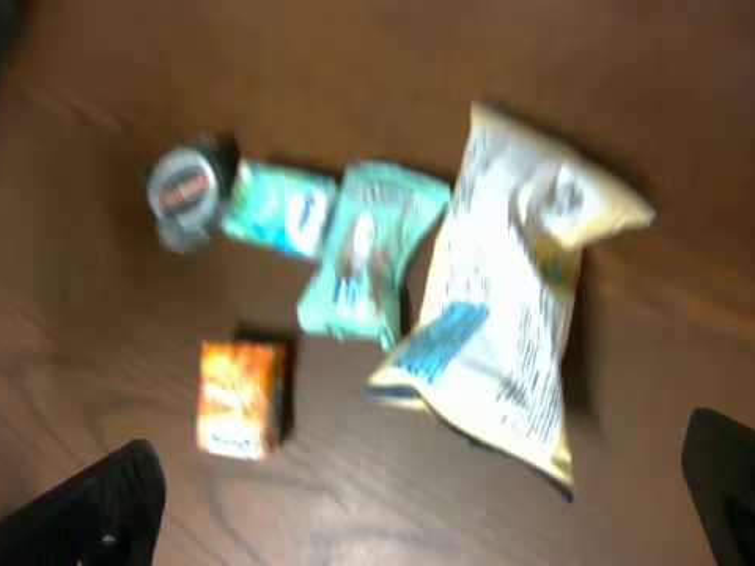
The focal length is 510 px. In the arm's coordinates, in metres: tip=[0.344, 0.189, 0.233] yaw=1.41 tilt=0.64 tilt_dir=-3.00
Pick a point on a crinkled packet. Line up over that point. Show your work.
Crinkled packet: pixel (471, 370)
Where the gripper would land: (480, 407)
Offset right in the picture: about -0.005 m
Offset up in the picture: about 0.019 m
Picture right, in the arm's axes = (cos(yaw), sin(yaw)) = (cos(1.41), sin(1.41)) = (0.160, 0.987)
Picture up, in the arm's axes = (-sin(yaw), cos(yaw)) = (-0.987, 0.160)
Move = offset right * picture right + offset up * picture up = -0.005 * (0.160, 0.987) + 0.019 * (-0.987, 0.160) = (-0.020, -0.002) m
New position = tip + move = (0.344, 0.189) + (-0.020, -0.002) = (0.324, 0.187) m
Distance to move = sqrt((-0.020)^2 + (-0.002)^2) = 0.02010 m
Lined up to begin with (within 0.02 m)? 0.02010 >= 0.02, so no
